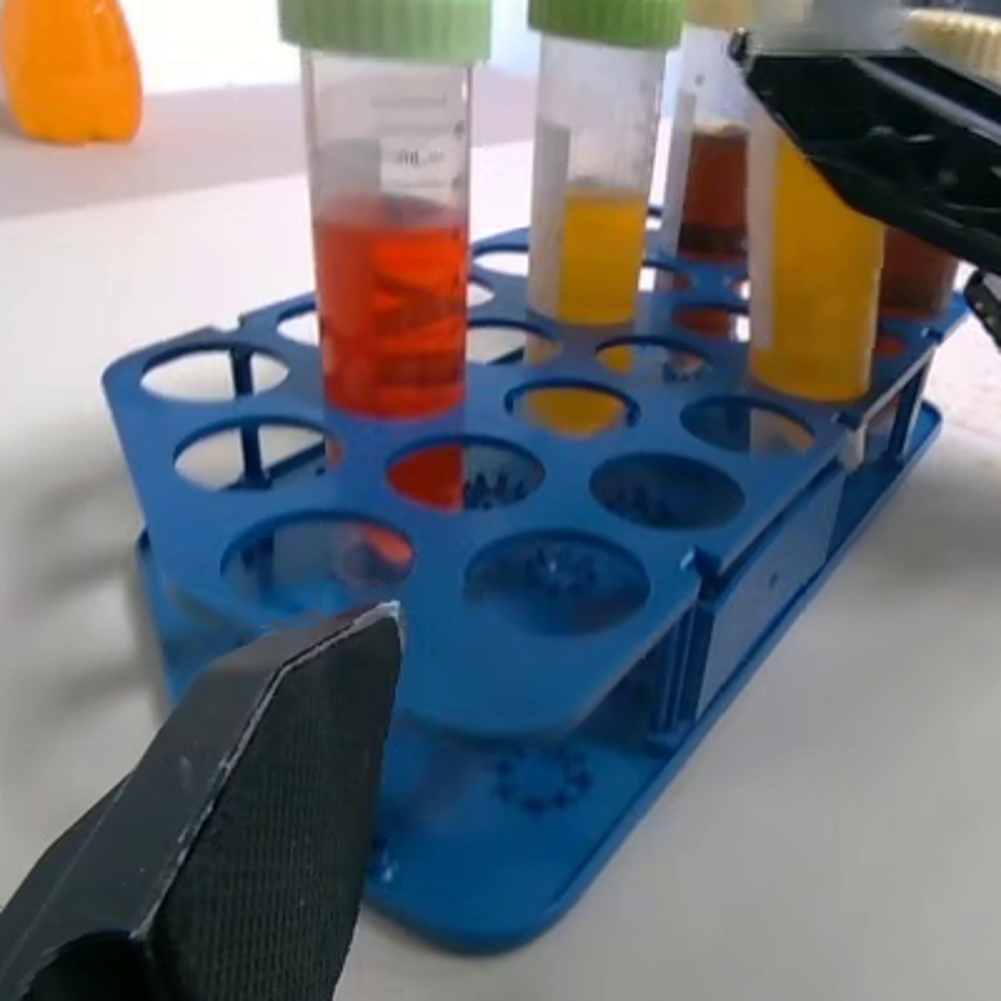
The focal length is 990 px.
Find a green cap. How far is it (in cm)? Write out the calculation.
Position in the image: (389, 11)
Opposite edges: (278, 1), (488, 19)
Size in pixels = √((488 − 278)² + (19 − 1)²) = 211 px
Physical size ≈ 3.2 cm
Distance from the camera = focal length × physical size / size in pixels = 990 × 3.2 / 211 = 15.0 cm
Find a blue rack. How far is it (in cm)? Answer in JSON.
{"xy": [656, 599], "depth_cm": 14.9}
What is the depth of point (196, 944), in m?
0.06
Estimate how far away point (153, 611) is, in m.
0.20
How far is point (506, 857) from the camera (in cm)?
15.6
